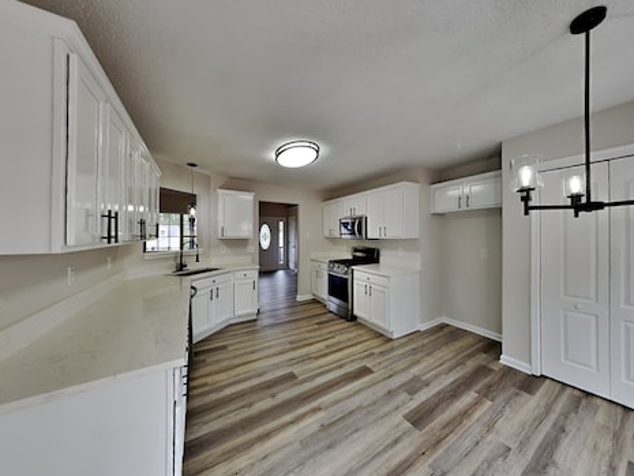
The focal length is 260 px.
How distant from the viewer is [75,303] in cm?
210

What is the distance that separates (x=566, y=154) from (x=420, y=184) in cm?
176

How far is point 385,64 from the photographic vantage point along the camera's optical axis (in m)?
1.53

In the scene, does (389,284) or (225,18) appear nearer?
(225,18)

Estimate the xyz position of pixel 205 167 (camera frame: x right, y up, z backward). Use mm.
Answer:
(-1560, 1062, -4121)

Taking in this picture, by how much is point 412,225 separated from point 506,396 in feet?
7.28

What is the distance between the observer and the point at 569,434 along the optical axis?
5.28ft

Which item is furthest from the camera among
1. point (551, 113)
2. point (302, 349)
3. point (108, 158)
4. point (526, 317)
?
point (302, 349)

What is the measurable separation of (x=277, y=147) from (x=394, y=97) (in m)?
1.55

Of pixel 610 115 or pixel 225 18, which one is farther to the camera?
pixel 610 115

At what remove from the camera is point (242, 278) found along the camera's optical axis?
4.31 metres

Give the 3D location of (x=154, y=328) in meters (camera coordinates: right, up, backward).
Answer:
(-0.93, -0.54, -1.72)

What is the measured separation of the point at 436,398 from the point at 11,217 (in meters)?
2.79

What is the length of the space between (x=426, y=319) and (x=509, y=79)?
314 centimetres

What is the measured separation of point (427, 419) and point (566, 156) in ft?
8.54

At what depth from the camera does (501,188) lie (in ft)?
9.08

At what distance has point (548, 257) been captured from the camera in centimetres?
216

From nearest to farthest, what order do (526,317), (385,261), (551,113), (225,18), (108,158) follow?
(225,18), (108,158), (551,113), (526,317), (385,261)

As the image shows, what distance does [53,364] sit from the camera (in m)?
1.32

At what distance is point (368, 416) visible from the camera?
79.0 inches

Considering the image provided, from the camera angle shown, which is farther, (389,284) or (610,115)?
(389,284)

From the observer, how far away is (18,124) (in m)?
1.06

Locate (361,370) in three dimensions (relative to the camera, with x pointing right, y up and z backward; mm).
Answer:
(528, -1388, -2666)
